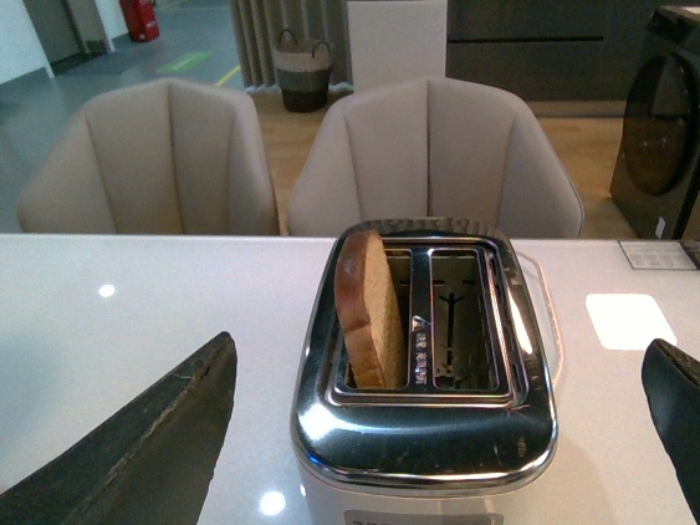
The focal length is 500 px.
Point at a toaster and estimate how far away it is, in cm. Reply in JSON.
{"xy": [440, 454], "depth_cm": 24.8}
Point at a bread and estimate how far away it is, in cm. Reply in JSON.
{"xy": [366, 299], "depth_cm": 29.4}
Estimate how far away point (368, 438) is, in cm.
25.7
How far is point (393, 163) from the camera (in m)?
0.89
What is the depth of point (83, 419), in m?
0.50
